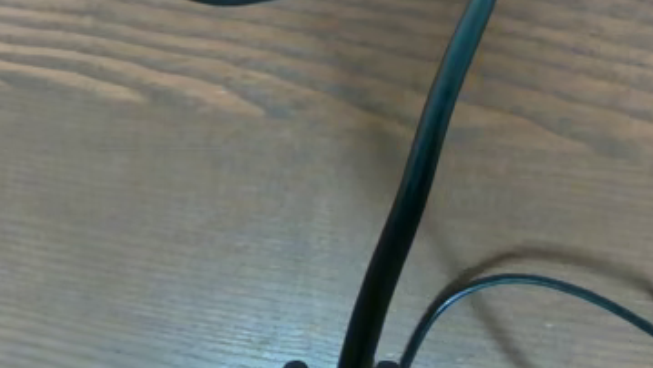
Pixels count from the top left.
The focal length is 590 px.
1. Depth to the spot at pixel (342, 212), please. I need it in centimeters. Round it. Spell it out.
twenty-nine centimetres
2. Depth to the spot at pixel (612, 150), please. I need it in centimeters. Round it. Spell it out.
twenty-eight centimetres
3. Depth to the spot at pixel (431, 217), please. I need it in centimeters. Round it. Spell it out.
twenty-nine centimetres
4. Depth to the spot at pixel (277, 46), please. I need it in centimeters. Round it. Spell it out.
thirty centimetres
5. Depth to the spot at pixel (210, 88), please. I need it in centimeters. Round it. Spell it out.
thirty centimetres
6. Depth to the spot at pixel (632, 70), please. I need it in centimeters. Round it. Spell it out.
twenty-nine centimetres
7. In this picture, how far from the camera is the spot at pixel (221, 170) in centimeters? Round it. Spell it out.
thirty centimetres
